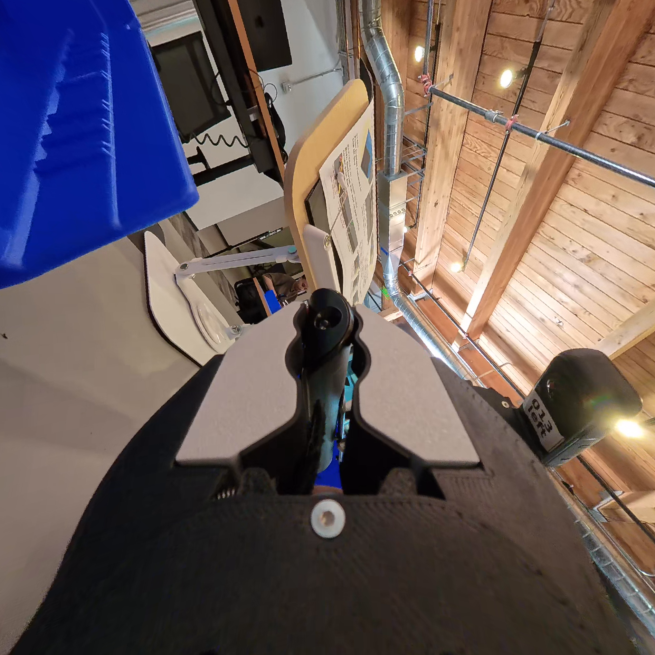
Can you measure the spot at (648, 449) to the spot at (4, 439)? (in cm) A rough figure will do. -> I'd say 428 cm.
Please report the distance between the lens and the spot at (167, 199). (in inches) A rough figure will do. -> The spot at (167, 199) sits about 4 in away.
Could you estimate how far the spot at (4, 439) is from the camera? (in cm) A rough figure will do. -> Its depth is about 10 cm.
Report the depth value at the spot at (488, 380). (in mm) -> 4257 mm or so.
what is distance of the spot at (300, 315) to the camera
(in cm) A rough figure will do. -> Around 12 cm.
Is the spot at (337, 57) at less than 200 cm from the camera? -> No.
